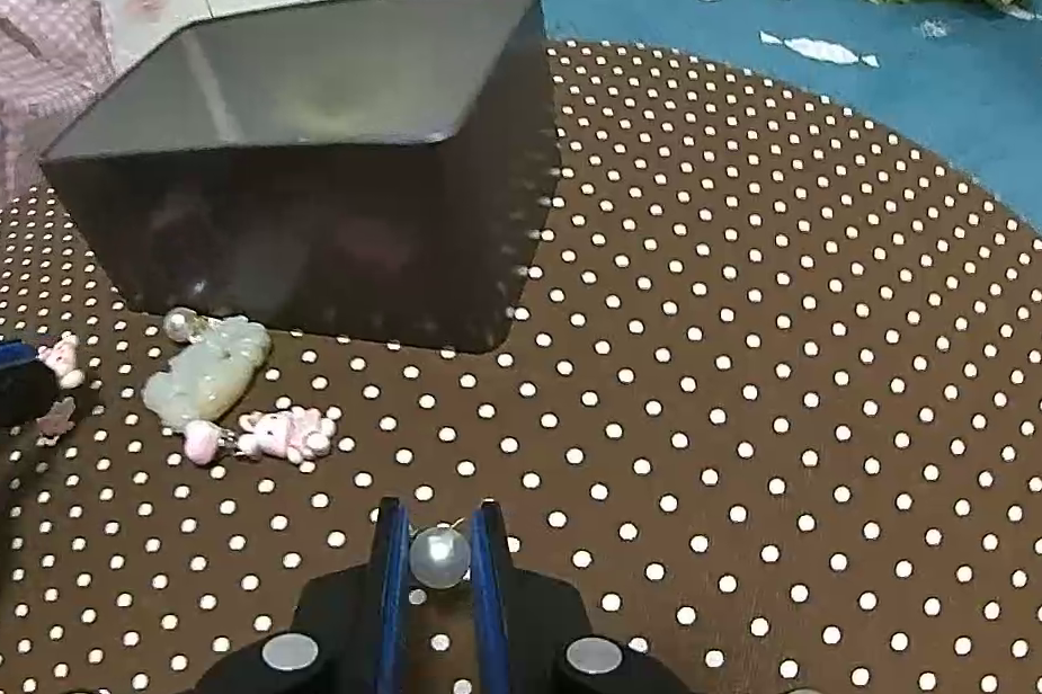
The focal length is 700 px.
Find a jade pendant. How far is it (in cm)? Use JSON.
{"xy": [208, 367], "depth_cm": 19.8}
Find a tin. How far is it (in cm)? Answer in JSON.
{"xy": [324, 202], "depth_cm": 16.4}
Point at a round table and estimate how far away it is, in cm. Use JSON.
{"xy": [831, 461], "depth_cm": 14.5}
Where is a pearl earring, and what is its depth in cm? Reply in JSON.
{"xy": [439, 557], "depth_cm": 12.6}
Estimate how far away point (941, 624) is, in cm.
11.2
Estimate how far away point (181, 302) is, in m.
0.220
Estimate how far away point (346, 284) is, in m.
0.186
